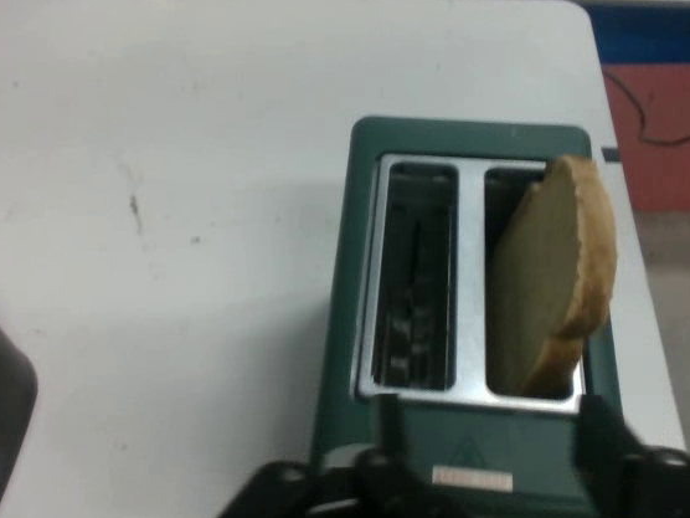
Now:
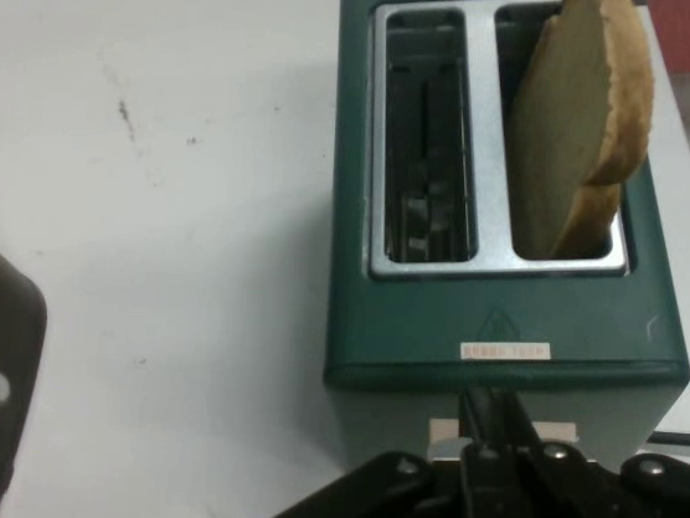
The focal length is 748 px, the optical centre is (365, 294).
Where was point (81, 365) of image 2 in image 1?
[64, 444]
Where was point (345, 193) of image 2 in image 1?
[341, 317]
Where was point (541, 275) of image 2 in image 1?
[509, 412]
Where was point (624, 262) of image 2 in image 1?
[583, 407]
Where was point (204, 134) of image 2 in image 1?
[208, 235]
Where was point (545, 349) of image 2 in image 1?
[508, 480]
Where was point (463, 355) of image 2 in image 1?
[434, 478]
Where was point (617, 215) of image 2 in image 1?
[579, 363]
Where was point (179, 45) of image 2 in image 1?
[194, 150]
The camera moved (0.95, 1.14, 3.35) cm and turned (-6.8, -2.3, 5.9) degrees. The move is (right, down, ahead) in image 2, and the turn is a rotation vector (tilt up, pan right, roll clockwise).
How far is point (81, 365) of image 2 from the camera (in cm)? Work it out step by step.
In image 1: (64, 444)
Lens distortion: small
With the camera's turn undone = (64, 444) rotated by (6.8, 2.3, -5.9) degrees = (115, 379)
Shift in x = 115 - 81 = 34 px
Pixels from centre = 115 - 365 = -250 px
Depth = (focal length * move right - pixels from centre * move ahead) / shift = (748 * 0.95 - (-250) * 3.35) / 34 = (710.6 - (-837.5)) / 34 = 1548.1 / 34 = 45.5 cm
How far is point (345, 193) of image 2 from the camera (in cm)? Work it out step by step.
In image 1: (341, 317)
Lens distortion: small
With the camera's turn undone = (341, 317) rotated by (6.8, 2.3, -5.9) degrees = (369, 229)
Shift in y = 229 - 193 = 36 px
Pixels from centre = 229 - 294 = -65 px
Depth = (focal length * move down - pixels from centre * move ahead) / shift = (748 * 1.14 - (-65) * 3.35) / 36 = (852.72 - (-217.75)) / 36 = 1070.47 / 36 = 29.7 cm
